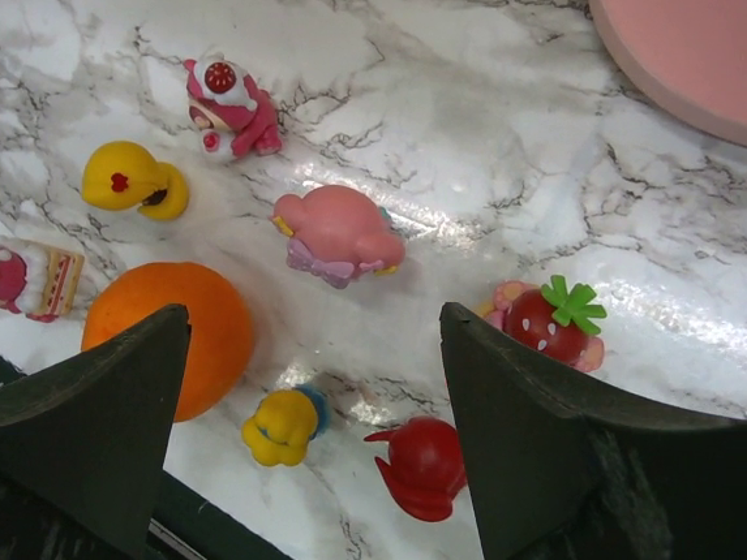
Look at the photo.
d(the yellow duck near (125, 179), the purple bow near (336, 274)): 0.11 m
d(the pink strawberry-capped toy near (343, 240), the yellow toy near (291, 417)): 0.08 m
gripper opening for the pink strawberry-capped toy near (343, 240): 0.05 m
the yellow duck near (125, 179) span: 0.05 m
